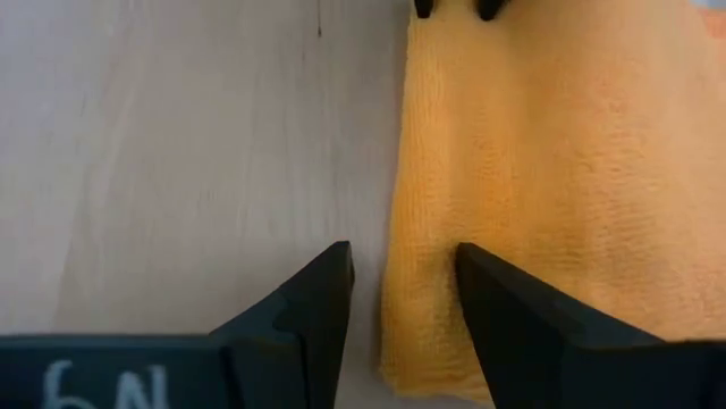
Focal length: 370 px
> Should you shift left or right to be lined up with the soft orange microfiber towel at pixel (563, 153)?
Right.
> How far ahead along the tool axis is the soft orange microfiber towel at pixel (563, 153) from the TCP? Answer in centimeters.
2.1 cm.
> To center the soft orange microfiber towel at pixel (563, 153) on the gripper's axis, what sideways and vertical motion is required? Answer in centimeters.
Right by 5.5 cm, up by 2.9 cm.
